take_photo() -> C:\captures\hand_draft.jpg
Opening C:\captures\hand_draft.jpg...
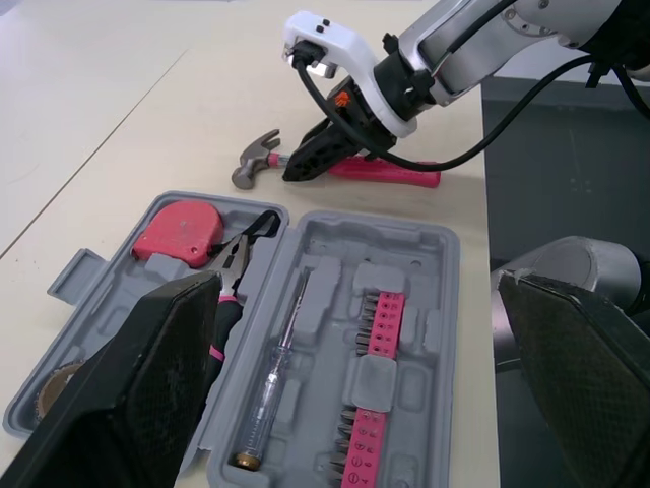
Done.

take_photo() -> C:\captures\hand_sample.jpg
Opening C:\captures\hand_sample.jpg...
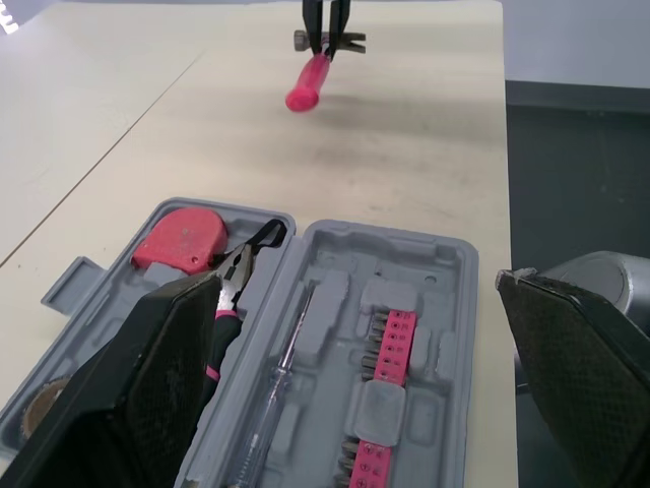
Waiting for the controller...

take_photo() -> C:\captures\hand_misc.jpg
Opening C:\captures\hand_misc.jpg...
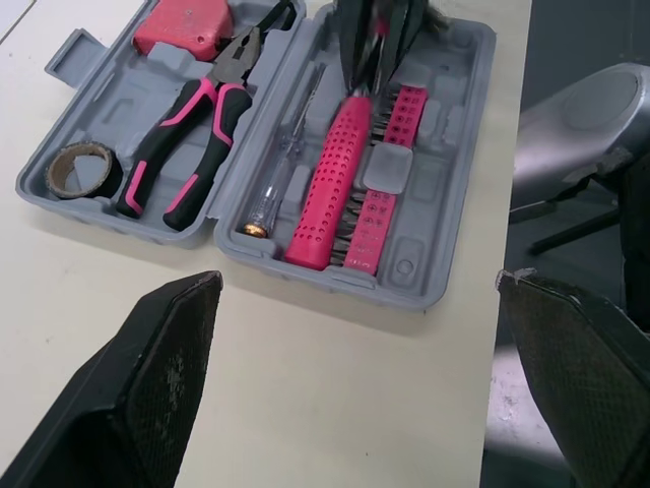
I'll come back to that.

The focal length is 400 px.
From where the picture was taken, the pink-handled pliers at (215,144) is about 9.1 in away.
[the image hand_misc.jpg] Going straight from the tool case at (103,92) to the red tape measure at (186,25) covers 2.8 in.
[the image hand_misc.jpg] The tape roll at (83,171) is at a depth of 9.4 in.
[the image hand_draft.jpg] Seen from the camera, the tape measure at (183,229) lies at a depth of 12.0 in.
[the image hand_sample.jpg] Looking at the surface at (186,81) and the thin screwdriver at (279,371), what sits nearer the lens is the thin screwdriver at (279,371).
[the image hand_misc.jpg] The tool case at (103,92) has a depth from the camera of 10.2 in.
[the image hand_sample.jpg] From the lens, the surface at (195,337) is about 3.2 in away.
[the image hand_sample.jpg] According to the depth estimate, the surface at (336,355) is 9.1 in from the camera.
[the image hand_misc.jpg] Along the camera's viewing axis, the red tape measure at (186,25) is 10.7 in out.
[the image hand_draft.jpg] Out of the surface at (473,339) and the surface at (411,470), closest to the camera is the surface at (411,470).
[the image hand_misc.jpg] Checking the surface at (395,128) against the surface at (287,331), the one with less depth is the surface at (287,331).
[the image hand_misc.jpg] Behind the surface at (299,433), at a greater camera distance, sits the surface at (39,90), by 3.8 in.
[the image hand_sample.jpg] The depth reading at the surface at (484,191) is 12.5 in.
